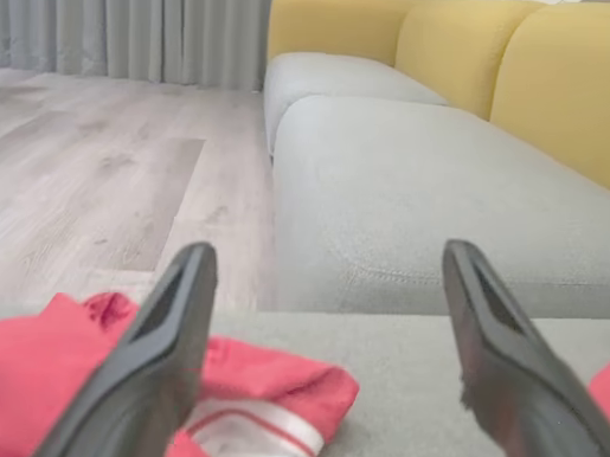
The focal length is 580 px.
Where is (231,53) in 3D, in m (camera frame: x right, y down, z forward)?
(-0.444, -1.066, 3.521)

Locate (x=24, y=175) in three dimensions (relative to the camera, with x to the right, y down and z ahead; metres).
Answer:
(-0.836, -0.158, 1.748)

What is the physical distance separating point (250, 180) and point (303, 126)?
672mm

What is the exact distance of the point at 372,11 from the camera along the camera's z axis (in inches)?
104.91

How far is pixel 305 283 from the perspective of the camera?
28.30 inches

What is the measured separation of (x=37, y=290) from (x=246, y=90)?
2594mm

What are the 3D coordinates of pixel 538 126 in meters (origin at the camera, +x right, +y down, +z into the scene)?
(0.563, -0.247, 1.367)

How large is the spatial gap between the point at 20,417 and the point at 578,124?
1.214 metres

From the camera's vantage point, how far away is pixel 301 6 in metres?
2.692

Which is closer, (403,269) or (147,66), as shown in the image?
(403,269)

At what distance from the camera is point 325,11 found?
2.685 m

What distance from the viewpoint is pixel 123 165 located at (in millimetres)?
1950

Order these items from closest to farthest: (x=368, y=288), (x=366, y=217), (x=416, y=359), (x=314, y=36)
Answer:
(x=416, y=359), (x=368, y=288), (x=366, y=217), (x=314, y=36)

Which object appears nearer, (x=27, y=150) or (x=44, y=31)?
(x=27, y=150)

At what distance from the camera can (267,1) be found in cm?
343.3

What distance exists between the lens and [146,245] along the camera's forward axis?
1.396 m

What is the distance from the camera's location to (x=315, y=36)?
8.945 ft

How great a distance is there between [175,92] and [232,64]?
0.493 m

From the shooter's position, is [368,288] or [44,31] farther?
[44,31]

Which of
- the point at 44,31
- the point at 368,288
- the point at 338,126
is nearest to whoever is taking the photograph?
the point at 368,288

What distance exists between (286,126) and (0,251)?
0.704 metres

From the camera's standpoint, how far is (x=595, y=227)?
29.47 inches

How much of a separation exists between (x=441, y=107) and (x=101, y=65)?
257.1 cm
